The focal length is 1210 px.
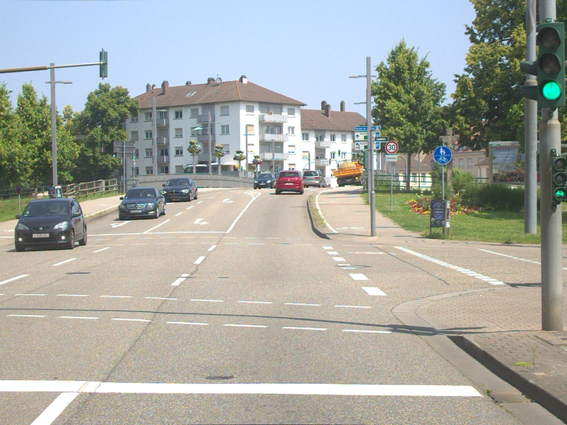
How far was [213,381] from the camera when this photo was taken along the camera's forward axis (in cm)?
1011

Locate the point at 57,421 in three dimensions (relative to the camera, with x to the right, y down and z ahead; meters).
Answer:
(-1.49, 1.38, 8.02)

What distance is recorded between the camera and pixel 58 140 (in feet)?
228

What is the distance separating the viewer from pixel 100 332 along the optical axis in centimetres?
1311

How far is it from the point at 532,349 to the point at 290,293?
774 cm

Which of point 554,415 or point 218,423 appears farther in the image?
point 554,415

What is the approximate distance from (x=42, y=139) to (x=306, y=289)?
4704cm

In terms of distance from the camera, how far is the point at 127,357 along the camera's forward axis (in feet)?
36.9

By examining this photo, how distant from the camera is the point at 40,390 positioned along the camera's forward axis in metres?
9.29

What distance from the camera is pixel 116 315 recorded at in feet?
48.8

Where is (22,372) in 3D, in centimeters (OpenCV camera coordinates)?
(-218, 134, 1015)

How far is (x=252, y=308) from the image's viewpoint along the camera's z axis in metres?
16.1

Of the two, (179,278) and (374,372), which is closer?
(374,372)

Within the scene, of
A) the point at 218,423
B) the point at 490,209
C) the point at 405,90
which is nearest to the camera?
the point at 218,423

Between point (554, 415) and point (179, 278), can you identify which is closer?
point (554, 415)

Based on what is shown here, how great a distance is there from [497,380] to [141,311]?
636 centimetres

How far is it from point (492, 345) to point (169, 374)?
324 centimetres

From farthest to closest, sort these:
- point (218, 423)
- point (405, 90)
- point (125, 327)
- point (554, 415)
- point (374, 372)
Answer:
1. point (405, 90)
2. point (125, 327)
3. point (374, 372)
4. point (554, 415)
5. point (218, 423)

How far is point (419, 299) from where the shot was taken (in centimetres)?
1831

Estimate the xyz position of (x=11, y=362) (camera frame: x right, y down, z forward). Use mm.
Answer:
(-2417, 1324, 10773)

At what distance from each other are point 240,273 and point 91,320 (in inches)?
354

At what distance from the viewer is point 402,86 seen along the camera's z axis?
74177 mm

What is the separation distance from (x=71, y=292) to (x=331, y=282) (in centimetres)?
469
